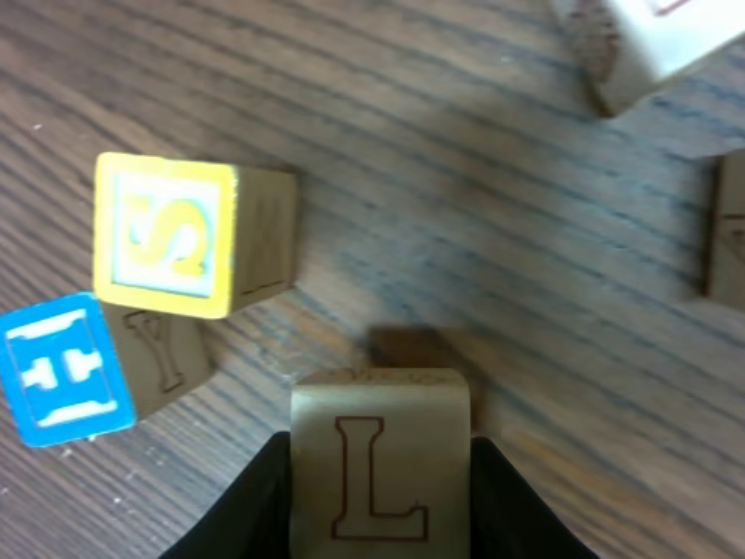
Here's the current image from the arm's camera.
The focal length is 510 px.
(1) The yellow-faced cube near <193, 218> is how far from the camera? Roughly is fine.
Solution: 97 millimeters
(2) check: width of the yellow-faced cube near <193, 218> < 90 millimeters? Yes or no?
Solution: yes
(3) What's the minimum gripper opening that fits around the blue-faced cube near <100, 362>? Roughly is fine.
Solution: 30 millimeters
